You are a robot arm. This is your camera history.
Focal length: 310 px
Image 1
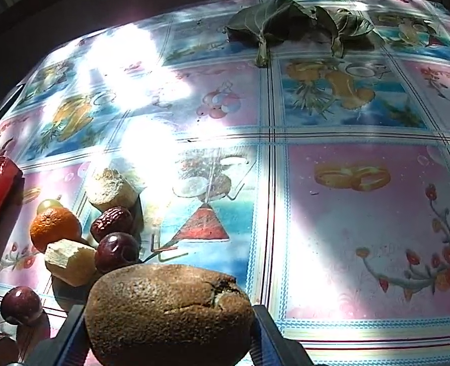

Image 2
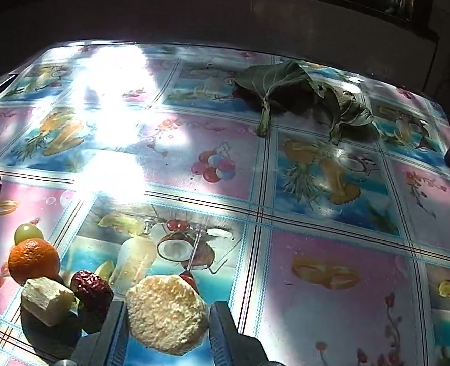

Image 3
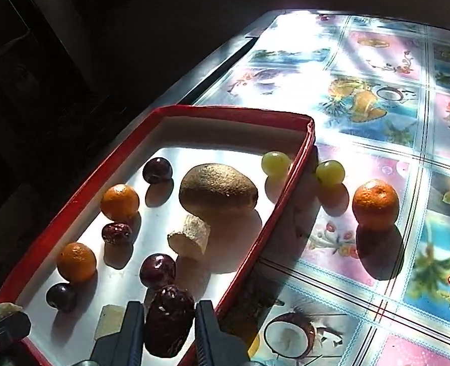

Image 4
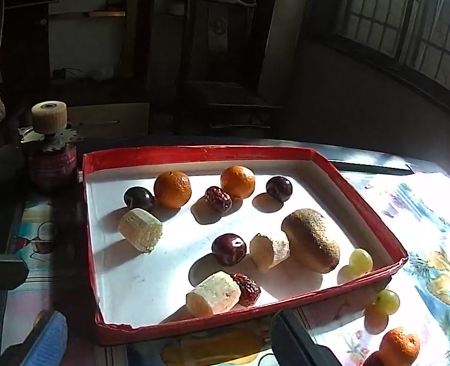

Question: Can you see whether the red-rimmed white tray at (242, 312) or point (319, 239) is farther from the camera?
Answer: Point (319, 239)

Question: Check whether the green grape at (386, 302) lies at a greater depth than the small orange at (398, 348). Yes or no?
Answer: Yes

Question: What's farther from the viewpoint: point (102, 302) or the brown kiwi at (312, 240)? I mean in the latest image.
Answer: The brown kiwi at (312, 240)

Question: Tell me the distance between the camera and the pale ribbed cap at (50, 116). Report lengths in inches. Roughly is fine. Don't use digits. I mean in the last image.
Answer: Nine inches

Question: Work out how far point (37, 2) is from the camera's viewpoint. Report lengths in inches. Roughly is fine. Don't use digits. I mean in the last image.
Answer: Fifty-two inches

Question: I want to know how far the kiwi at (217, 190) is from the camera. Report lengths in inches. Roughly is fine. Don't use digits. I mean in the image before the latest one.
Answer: Nine inches

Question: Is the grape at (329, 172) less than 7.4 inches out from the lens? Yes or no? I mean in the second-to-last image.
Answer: No

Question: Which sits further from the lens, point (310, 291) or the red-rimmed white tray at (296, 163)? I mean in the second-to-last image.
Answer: The red-rimmed white tray at (296, 163)

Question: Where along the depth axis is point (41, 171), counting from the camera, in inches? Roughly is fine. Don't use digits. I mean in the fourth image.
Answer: Ten inches

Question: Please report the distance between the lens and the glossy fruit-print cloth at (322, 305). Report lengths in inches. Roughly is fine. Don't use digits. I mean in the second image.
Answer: Eight inches

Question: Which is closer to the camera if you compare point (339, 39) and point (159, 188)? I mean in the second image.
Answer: Point (159, 188)

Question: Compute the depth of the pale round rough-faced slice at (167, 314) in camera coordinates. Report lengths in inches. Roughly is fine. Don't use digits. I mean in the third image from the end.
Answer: Four inches

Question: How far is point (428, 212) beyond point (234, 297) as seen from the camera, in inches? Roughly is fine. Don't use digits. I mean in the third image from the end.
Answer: Four inches

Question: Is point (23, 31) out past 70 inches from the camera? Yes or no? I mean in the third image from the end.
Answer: No

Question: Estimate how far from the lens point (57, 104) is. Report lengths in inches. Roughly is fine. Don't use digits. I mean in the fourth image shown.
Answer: Ten inches

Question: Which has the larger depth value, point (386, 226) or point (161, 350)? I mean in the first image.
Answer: Point (386, 226)

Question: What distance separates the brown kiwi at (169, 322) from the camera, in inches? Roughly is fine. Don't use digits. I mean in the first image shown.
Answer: Four inches

